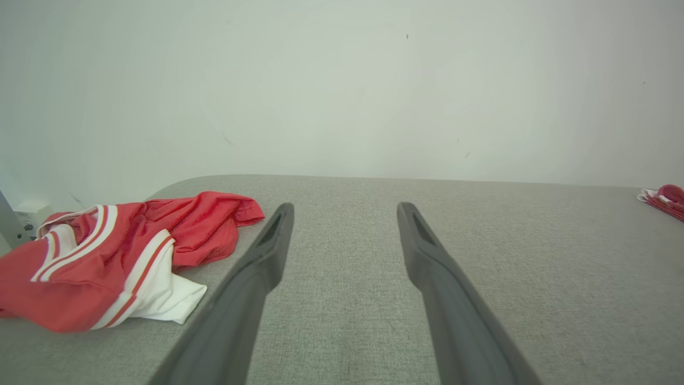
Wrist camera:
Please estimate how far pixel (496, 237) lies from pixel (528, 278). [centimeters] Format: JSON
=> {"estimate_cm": 6.1}
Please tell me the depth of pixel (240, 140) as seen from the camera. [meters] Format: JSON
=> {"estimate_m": 0.594}
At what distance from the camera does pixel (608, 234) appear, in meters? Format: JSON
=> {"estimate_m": 0.305}
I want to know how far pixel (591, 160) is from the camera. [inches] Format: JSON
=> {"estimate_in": 24.1}
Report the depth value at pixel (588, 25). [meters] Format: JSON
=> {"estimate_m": 0.500}
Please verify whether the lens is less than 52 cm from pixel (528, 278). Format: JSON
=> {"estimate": true}
